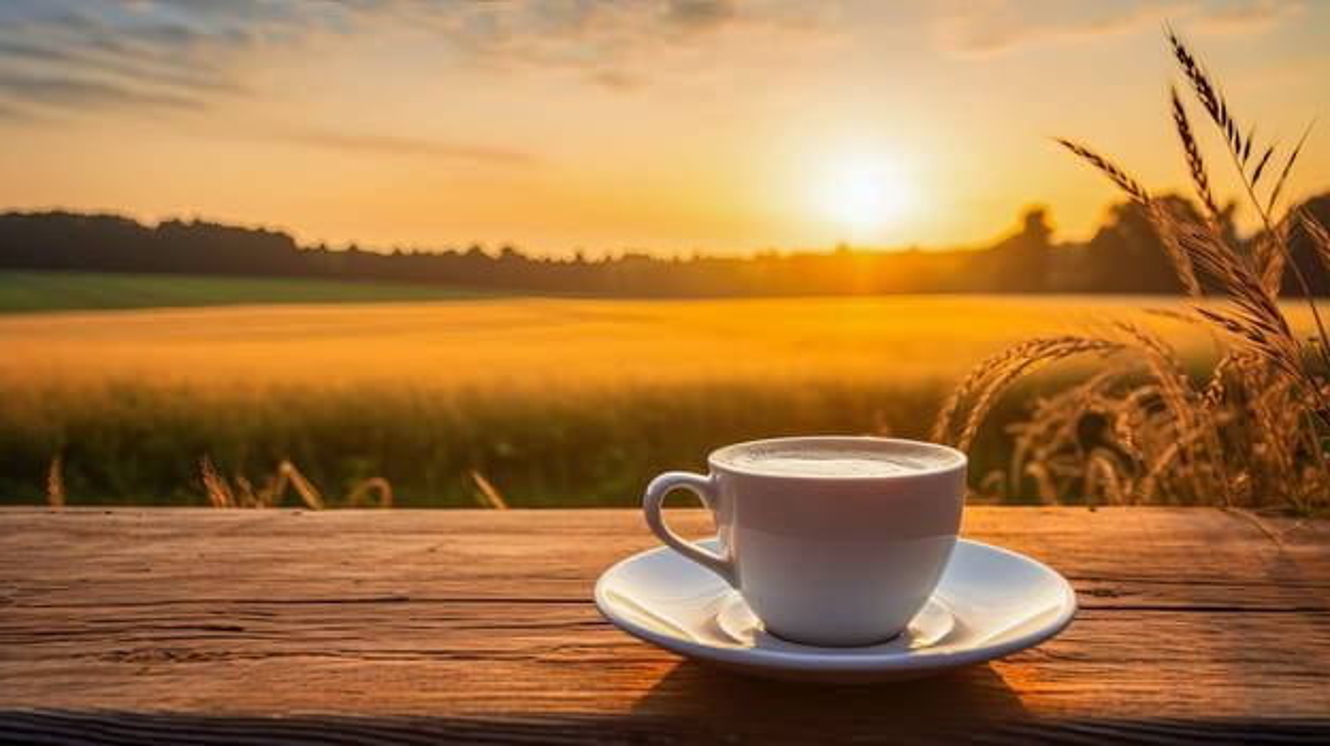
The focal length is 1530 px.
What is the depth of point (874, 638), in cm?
49.5
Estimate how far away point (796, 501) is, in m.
0.48
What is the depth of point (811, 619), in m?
0.49
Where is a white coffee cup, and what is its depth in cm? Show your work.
Location: (828, 531)
Edges: (649, 523), (955, 536)
Apparent size = √((955 - 649)² + (536 - 523)²) = 306 px
Real size ≈ 9.8 cm
Distance from the camera = focal length × real size / apparent size = 1530 × 9.8 / 306 = 49.0 cm
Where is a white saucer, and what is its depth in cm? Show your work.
Location: (928, 646)
Edges: (599, 608), (1068, 617)
Apparent size = √((1068 - 599)² + (617 - 608)²) = 469 px
Real size ≈ 15.6 cm
Distance from the camera = focal length × real size / apparent size = 1530 × 15.6 / 469 = 50.9 cm
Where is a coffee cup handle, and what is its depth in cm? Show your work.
Location: (674, 538)
Edges: (659, 476), (732, 585)
Apparent size = √((732 - 659)² + (585 - 476)²) = 131 px
Real size ≈ 4.3 cm
Distance from the camera = focal length × real size / apparent size = 1530 × 4.3 / 131 = 50.2 cm
